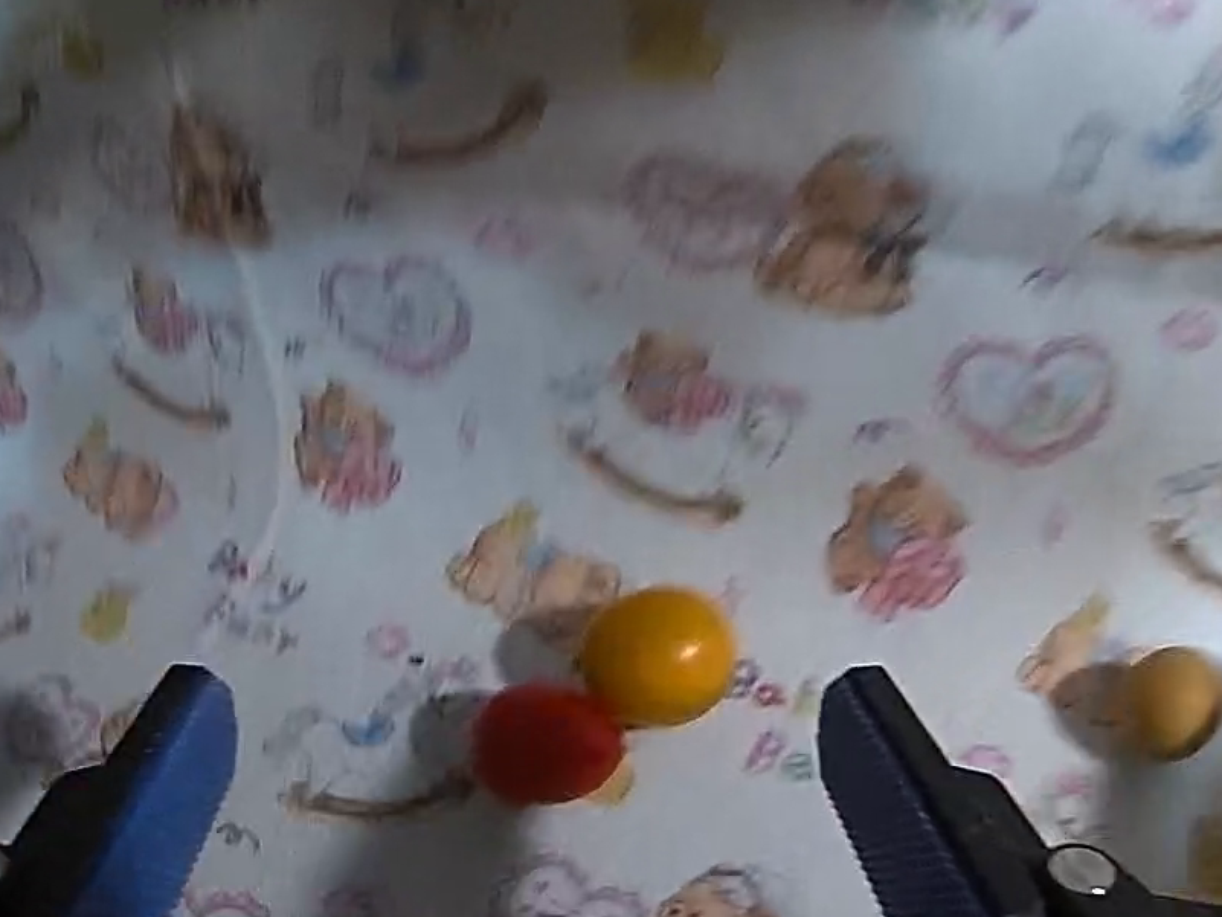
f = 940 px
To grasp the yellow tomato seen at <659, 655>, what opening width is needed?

0.030 metres

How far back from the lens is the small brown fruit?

0.144 metres

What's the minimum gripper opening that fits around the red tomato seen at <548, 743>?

0.029 metres

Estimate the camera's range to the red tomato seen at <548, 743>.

0.165 metres

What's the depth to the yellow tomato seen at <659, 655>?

0.169 metres

